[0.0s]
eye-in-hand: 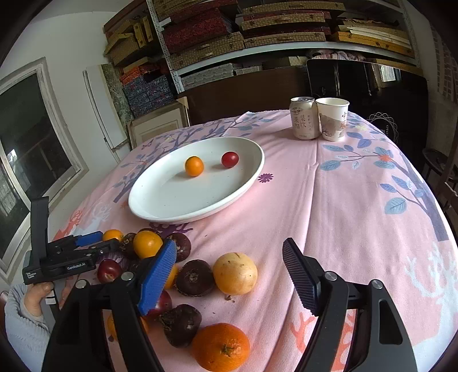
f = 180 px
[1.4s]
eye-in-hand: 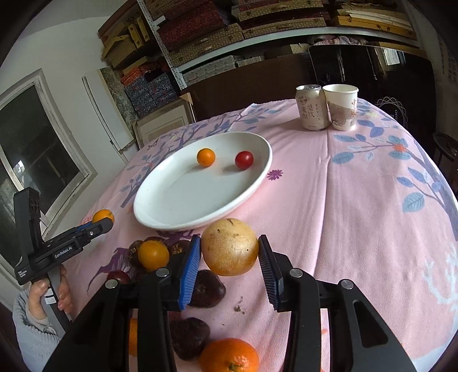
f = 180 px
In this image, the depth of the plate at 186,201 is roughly 28.7 cm.
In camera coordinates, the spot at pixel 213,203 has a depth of 25.9 cm.
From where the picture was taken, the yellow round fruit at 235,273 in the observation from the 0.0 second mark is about 14.3 cm away.
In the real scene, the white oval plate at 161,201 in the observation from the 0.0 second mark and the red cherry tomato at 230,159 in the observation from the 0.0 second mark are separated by 14.9 cm, point to point.
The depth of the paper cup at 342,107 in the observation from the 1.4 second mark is 24.7 cm.
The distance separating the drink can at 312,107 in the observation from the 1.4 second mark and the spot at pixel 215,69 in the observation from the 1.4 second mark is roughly 103.1 cm.
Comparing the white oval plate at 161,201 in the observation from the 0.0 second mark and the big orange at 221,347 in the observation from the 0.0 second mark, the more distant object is the white oval plate.
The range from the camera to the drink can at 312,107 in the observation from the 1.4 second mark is 28.7 cm.
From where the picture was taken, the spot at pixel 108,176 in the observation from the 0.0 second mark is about 51.0 cm away.
